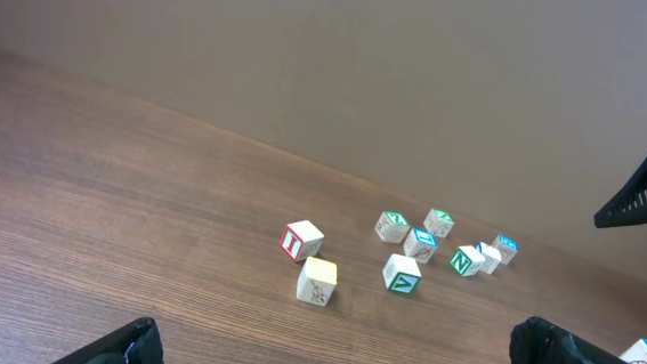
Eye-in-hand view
(1) Would 'it's to the right of the top cube at column 437, row 223' be a correct hint for locating the pale wooden cube at column 300, row 243 in this photo?
Solution: No
(2) Measuring how far the pale wooden cube at column 300, row 243 is from the top cube at column 437, row 223, with the tape's end hooked on the pale wooden cube at column 300, row 243, which way does the tape run across the photo: right or left?
Solution: Right
(3) If paint floods the photo upward from the bottom, does the top cube at column 437, row 223 stay clear of it longer than the white cube at column 315, row 283?
Solution: Yes
